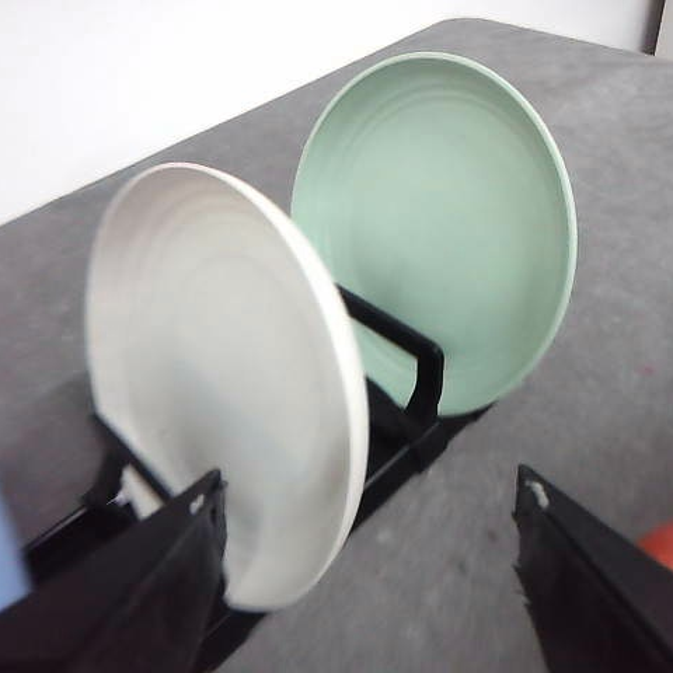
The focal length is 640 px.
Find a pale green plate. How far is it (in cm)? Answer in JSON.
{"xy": [432, 202], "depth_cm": 38.5}
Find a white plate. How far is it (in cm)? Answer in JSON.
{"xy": [223, 356], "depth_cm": 31.9}
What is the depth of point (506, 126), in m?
0.335
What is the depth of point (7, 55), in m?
0.542
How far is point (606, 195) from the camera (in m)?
0.583
